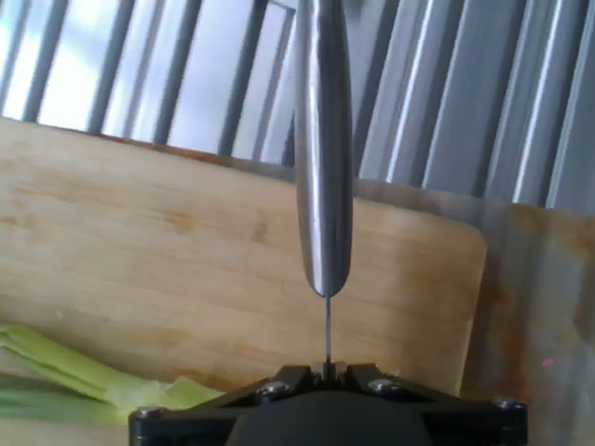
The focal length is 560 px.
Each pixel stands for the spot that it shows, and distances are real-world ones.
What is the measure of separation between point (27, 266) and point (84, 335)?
5.1 cm

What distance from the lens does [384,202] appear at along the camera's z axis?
0.348 meters

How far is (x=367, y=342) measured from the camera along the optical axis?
0.329 meters

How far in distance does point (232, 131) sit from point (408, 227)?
12.5 cm

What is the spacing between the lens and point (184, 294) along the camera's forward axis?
1.089 feet

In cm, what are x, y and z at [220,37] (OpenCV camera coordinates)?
(-4.8, -11.6, 35.7)

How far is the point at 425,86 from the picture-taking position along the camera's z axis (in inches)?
13.85

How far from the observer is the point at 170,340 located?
0.332 m

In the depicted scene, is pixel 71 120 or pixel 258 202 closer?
pixel 258 202

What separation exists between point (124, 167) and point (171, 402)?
135 mm

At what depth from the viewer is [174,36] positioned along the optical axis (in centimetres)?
35.7

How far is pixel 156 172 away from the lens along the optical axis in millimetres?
334

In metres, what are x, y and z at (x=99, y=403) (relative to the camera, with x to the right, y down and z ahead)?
(-0.110, 0.101, 0.326)

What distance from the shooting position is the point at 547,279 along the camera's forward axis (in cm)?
34.4

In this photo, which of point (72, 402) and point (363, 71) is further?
point (363, 71)

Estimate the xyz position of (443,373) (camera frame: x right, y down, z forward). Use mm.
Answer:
(86, 89, 327)

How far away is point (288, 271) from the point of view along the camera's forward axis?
1.085 feet

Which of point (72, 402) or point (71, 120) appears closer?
point (72, 402)

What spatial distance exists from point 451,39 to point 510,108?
5.8 centimetres

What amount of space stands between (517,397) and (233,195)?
0.703ft
